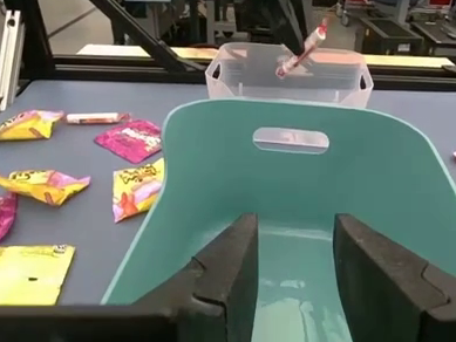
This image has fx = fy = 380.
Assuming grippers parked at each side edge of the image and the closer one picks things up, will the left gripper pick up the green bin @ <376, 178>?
No.
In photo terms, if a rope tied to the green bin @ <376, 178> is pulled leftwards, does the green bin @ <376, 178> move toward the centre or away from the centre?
Toward the centre.
